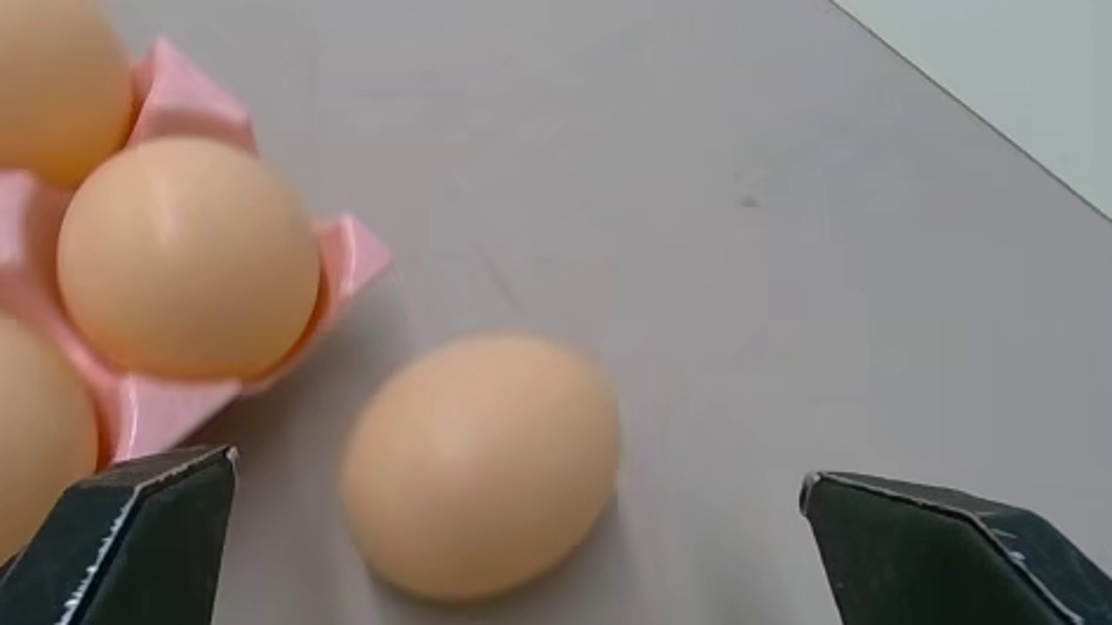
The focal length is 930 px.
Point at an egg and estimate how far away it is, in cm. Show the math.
Location: (480, 461)
Edge pixels: (351, 531), (614, 400)
Size in pixels = √((614 − 351)² + (531 − 400)²) = 294 px
Physical size ≈ 4.5 cm
Depth = focal length × physical size / size in pixels = 930 × 4.5 / 294 = 14.2 cm
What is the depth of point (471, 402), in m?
0.134
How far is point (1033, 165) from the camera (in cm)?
21.9
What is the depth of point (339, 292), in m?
0.146
